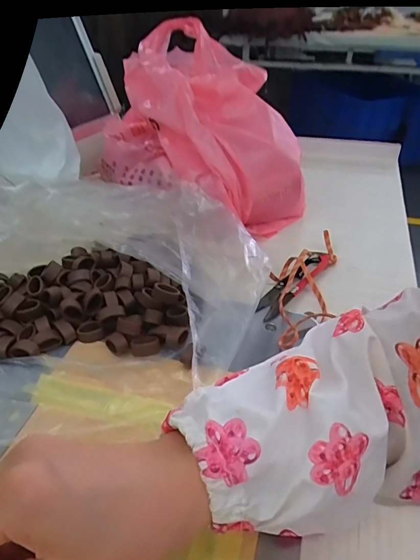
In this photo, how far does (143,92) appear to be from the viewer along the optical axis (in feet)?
1.508

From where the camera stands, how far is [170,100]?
0.422 metres

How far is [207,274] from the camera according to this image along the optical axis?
0.348 meters

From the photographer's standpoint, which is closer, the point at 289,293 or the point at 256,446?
the point at 256,446

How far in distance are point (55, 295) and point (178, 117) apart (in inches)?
8.54

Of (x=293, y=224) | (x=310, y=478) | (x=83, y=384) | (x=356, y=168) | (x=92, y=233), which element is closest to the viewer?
(x=310, y=478)

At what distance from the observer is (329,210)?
0.473 metres

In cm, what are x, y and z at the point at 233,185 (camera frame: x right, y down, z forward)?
(2.2, -9.1, 39.4)

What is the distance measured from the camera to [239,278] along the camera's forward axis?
0.341 meters

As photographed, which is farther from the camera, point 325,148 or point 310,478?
point 325,148

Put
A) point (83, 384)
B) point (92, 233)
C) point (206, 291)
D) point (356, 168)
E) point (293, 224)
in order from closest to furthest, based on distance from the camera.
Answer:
point (83, 384) < point (206, 291) < point (92, 233) < point (293, 224) < point (356, 168)

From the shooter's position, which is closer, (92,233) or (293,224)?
(92,233)

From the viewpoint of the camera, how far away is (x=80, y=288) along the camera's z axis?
0.334 meters

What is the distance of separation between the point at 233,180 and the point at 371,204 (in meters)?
0.190

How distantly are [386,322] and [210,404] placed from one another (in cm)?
11.0

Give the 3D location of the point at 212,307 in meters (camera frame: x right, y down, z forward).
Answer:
(0.002, 0.021, 0.320)

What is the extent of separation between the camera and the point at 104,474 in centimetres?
17.2

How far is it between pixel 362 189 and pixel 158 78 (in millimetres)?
282

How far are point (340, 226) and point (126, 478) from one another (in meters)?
0.366

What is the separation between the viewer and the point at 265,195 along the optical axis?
0.423 meters

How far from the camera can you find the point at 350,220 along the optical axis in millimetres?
463

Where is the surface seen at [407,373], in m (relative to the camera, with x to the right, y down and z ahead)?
(0.103, 0.049, 0.212)

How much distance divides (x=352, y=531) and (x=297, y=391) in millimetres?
87
